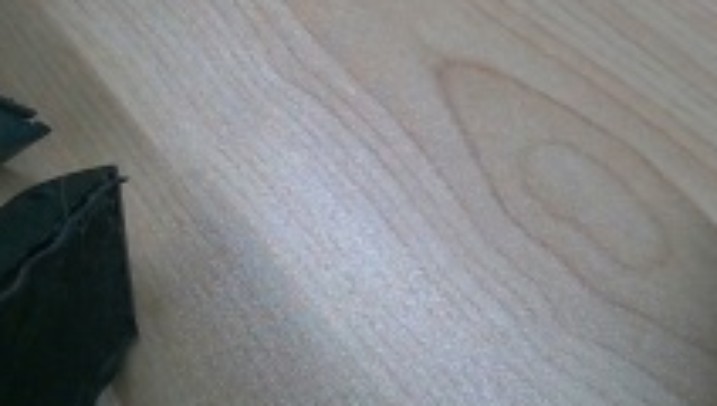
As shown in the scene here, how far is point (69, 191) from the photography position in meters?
0.080

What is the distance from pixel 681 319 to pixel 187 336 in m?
0.067

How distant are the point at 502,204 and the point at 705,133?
34mm

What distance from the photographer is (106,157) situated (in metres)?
0.113

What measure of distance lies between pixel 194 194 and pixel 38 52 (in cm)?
3.9

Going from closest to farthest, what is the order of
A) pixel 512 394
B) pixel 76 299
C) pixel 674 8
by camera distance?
pixel 76 299 → pixel 512 394 → pixel 674 8

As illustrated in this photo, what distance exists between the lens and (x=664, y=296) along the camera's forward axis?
101 mm

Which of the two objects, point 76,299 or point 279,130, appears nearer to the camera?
point 76,299

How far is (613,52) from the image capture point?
4.65 inches

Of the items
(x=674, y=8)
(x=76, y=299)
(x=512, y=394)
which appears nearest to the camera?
(x=76, y=299)

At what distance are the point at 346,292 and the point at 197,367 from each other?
0.022m

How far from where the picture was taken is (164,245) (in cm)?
10.7

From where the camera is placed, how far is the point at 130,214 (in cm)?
10.9

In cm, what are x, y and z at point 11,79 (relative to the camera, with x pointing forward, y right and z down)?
(12.0, -5.6, -2.0)

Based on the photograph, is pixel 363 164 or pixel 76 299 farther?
pixel 363 164

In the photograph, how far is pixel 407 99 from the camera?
11.6 cm

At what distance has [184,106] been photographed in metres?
0.116

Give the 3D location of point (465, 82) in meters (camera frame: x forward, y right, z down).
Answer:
(0.116, 0.017, -0.019)

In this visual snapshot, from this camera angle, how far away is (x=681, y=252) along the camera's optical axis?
0.104m

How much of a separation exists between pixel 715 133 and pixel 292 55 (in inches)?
2.67

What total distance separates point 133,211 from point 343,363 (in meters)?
0.038

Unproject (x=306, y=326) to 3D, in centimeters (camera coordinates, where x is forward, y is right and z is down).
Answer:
(10.1, -0.7, 1.7)
